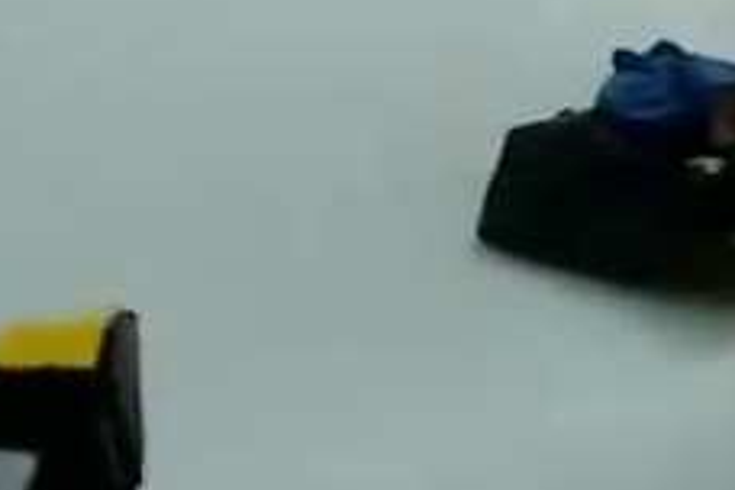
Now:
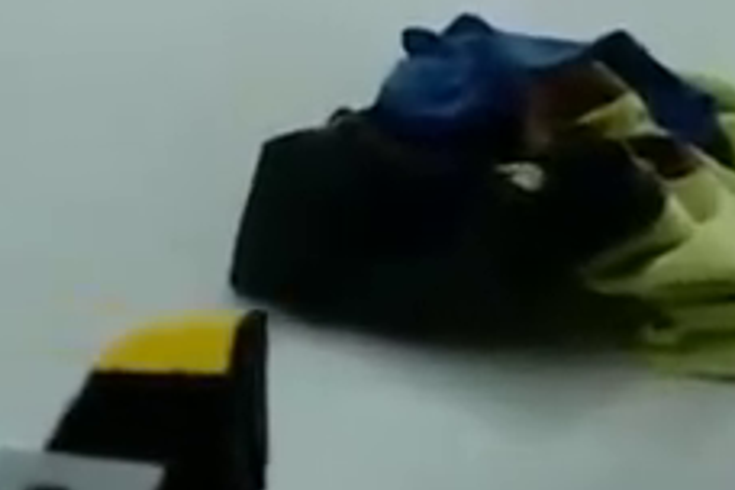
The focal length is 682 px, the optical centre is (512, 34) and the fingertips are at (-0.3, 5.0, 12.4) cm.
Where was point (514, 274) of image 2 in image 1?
[692, 237]
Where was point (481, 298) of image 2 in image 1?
[667, 257]
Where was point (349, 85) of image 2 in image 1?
[568, 92]
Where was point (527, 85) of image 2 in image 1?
[716, 98]
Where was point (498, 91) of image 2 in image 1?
[692, 102]
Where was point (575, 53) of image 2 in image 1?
out of view
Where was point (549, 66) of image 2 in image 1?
[732, 84]
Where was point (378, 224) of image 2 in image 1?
[598, 194]
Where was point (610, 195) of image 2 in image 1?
out of view
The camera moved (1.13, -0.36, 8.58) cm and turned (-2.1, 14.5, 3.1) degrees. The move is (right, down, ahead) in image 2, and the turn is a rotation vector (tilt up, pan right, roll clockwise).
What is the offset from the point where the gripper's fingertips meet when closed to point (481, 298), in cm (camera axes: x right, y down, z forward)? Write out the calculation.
Match in image 1: (667, 257)
Lens distortion: large, but it has little effect on this depth
Without the rotation = (667, 257) rotated by (2.1, -14.5, -3.1) degrees = (502, 220)
Parallax in y = 220 - 298 = -78 px
Pixels from centre = 220 - 34 = 186 px
Depth = (focal length * move down - pixels from centre * move ahead) / parallax = (682 * (-0.36) - 186 * 8.58) / (-78) = (-245.52 - 1595.88) / (-78) = -1841.4 / (-78) = 23.6 cm
Right of the camera ~ -1.1 cm
Down from the camera ~ 9.7 cm
From the fingertips = (right, down, depth) - fingertips = (-1.1, 9.7, 23.6) - (-0.3, 5.0, 12.4) = (-0.8, 4.7, 11.2) cm
If I closed now, would that point be between the fingertips? no
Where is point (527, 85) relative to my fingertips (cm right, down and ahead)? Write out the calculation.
Match in image 1: (716, 98)
Lens distortion: too large to triangulate
Depth by eye ~ 28.3 cm
Right of the camera = (x - centre x) * depth / focal length = (527 - 512) * 28.3 / 682 = 0.6 cm
Down from the camera = (y - centre y) * depth / focal length = (85 - 34) * 28.3 / 682 = 2.1 cm
From the fingertips = (right, down, depth) - fingertips = (0.6, 2.1, 28.3) - (-0.3, 5.0, 12.4) = (0.9, -2.9, 15.9) cm
If I closed now, would that point be between the fingertips? no
